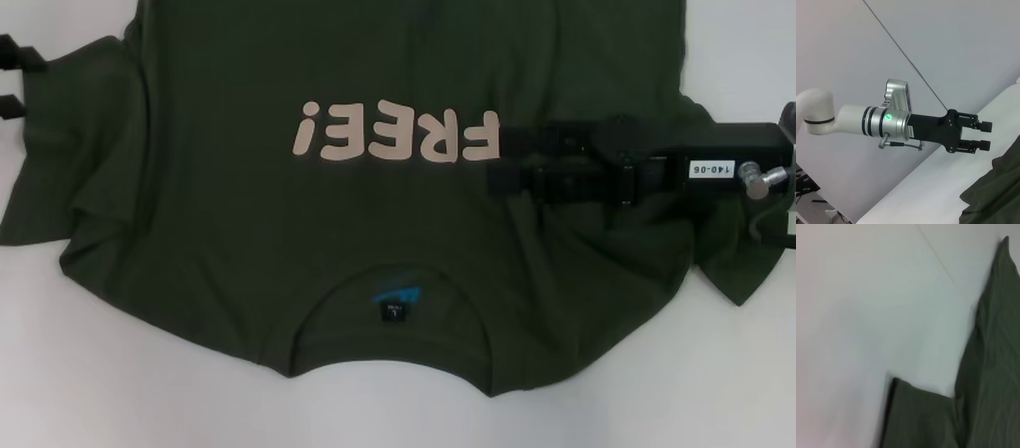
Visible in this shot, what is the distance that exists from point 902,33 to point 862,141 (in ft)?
1.045

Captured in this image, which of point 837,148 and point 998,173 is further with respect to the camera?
point 837,148

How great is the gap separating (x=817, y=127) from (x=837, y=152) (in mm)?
253

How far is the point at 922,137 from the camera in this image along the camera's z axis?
0.564 meters

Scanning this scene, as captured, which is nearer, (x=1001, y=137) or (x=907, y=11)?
(x=1001, y=137)

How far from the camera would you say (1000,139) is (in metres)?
0.650

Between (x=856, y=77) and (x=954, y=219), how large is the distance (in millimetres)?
474

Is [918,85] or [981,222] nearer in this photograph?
[981,222]

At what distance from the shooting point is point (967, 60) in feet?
2.942

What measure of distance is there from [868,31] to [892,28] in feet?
0.218

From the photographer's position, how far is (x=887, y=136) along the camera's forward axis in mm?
574

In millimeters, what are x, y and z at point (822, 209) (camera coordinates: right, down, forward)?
(-783, 900, 2901)

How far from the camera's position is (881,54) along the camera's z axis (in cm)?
84.6

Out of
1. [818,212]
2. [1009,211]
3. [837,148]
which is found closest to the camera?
[1009,211]

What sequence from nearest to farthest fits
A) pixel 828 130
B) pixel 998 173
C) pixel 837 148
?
1. pixel 998 173
2. pixel 828 130
3. pixel 837 148

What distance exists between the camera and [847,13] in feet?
2.674

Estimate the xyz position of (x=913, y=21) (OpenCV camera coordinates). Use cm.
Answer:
(1.6, -25.1, 85.5)

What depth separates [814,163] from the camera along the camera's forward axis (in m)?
0.842

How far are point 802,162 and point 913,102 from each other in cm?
33.7

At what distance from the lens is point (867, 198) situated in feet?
2.874

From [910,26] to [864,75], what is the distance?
0.615 feet

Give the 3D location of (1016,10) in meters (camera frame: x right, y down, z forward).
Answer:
(0.327, -0.307, 0.912)

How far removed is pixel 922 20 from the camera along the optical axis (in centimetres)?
85.9
